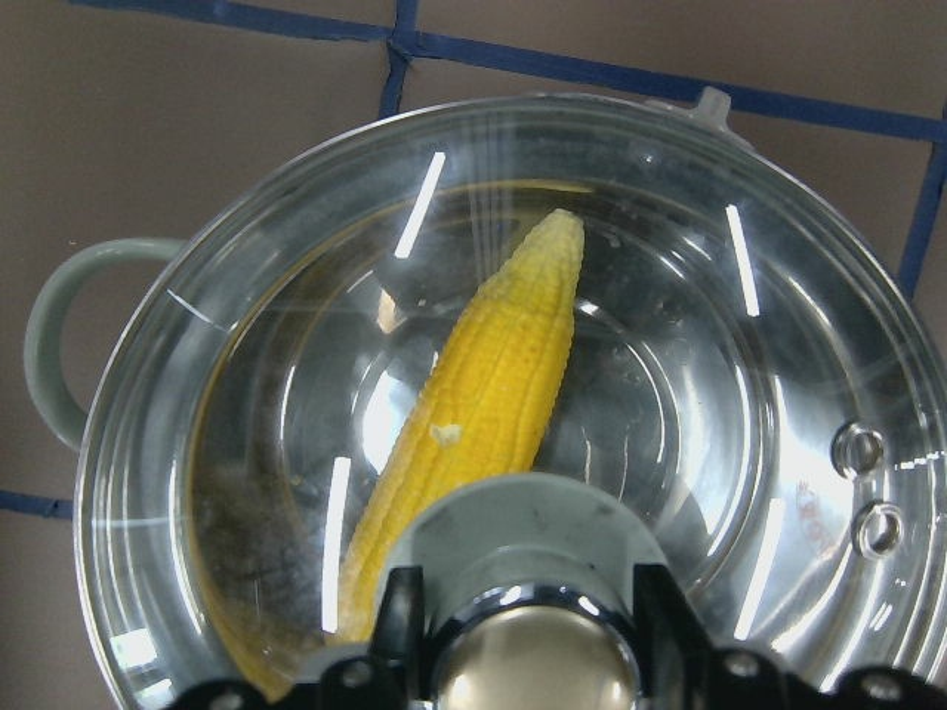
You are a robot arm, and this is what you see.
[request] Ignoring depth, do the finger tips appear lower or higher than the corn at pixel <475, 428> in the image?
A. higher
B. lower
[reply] B
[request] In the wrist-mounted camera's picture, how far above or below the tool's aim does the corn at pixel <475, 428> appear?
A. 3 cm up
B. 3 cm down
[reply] A
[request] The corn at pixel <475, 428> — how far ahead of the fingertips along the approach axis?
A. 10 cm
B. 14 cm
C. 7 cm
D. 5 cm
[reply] C
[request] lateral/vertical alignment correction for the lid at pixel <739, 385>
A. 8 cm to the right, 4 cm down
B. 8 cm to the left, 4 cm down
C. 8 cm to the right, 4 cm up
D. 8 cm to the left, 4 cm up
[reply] C
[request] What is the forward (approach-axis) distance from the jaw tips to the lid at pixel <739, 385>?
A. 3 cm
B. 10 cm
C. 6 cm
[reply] B
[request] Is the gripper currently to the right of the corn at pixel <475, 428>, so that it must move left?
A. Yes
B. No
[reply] A
